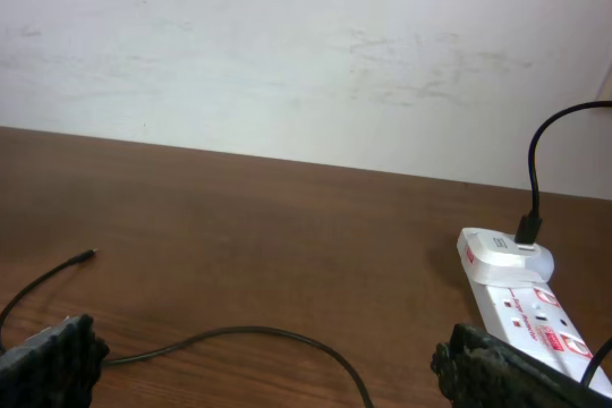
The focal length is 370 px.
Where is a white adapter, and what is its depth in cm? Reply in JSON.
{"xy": [525, 317], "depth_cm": 30.0}
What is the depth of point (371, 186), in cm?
56.1
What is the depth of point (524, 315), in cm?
30.2
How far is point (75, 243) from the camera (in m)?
0.404
